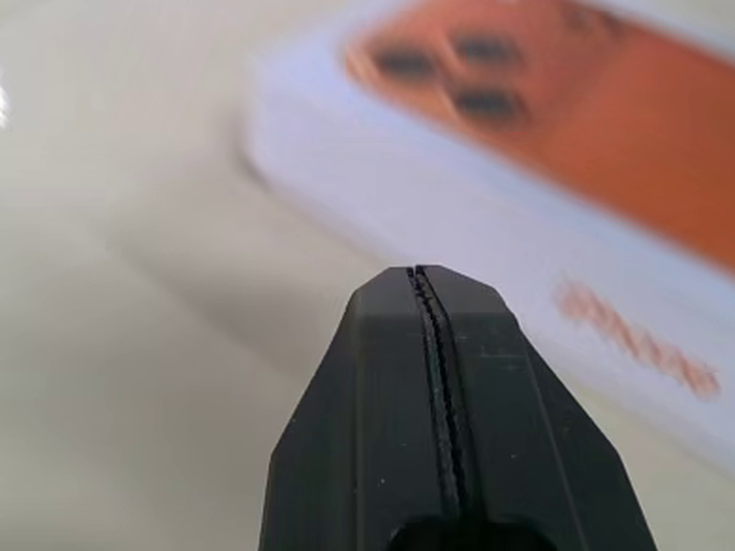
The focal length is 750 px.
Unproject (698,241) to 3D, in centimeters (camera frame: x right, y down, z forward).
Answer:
(5.8, -0.6, 13.2)

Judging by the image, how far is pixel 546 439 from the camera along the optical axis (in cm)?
6.5

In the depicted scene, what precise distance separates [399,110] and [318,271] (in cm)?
3.8

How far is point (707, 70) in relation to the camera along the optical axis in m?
0.165

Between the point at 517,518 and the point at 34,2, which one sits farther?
the point at 34,2

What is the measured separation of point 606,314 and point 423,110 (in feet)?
0.175

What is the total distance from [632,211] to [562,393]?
0.245 feet

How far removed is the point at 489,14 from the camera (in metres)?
0.171

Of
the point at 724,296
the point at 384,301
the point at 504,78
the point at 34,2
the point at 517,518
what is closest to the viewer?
the point at 517,518

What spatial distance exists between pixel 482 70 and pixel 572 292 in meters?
0.053

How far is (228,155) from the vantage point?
179 mm

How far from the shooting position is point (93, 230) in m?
0.163

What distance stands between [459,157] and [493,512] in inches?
3.63

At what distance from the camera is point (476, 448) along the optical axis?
63 mm

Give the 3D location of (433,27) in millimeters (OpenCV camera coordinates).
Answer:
(15, -57, 167)

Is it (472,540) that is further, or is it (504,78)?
(504,78)

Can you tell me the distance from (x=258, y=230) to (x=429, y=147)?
1.79 inches

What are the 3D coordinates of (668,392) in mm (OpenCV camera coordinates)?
(56, 22, 141)

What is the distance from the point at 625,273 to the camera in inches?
5.13

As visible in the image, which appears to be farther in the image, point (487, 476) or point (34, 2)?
point (34, 2)

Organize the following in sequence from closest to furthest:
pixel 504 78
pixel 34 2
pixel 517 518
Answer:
pixel 517 518, pixel 504 78, pixel 34 2

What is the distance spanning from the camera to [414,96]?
0.152 m

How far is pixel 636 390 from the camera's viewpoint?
14.5cm
